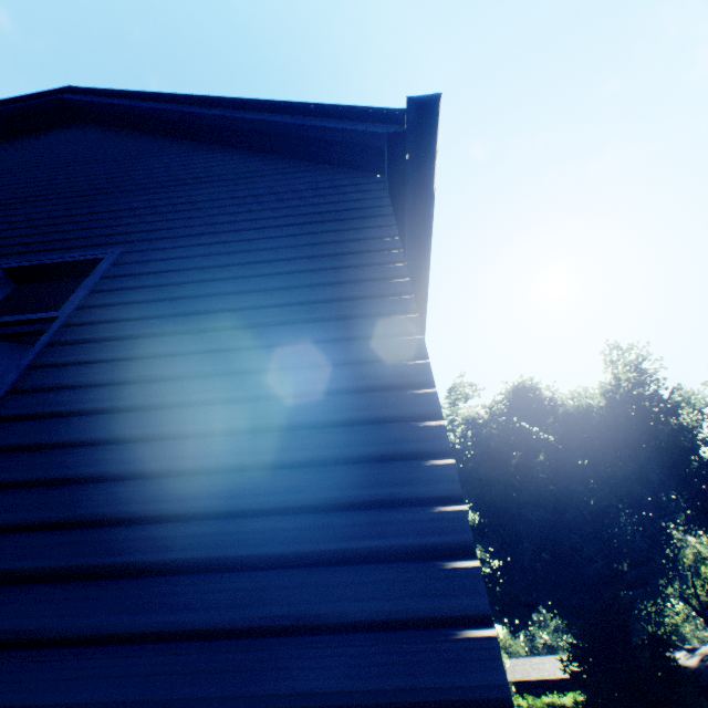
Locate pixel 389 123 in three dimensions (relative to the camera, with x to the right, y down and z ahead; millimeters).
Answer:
(299, -1919, 2945)

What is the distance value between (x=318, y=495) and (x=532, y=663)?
207 feet

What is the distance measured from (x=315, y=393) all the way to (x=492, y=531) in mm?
37854

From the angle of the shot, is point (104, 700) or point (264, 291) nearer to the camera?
point (104, 700)

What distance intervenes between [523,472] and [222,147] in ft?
106

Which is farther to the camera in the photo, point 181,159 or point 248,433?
point 181,159

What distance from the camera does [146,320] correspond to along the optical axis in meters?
2.07

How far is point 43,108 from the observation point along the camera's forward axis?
603 centimetres

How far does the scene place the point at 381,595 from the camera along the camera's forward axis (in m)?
1.04

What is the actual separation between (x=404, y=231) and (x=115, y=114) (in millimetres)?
5378

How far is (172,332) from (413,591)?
172 centimetres

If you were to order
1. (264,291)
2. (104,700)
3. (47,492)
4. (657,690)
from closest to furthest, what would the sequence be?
(104,700) → (47,492) → (264,291) → (657,690)

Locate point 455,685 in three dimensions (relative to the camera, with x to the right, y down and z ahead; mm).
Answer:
(255, 836, 893)

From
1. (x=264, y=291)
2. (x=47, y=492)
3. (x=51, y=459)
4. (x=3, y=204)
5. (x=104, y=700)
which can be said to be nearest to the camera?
(x=104, y=700)

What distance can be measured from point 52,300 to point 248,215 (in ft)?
23.3

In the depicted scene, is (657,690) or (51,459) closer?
(51,459)

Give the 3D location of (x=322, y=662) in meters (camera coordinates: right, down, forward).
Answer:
(-0.08, 0.82, 0.95)

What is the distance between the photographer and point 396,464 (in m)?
1.31

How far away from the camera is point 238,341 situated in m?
1.87

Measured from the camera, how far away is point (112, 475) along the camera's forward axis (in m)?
1.39

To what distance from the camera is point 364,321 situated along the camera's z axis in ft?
6.19

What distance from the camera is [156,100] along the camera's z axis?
4680 millimetres

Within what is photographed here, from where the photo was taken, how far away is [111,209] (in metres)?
3.33
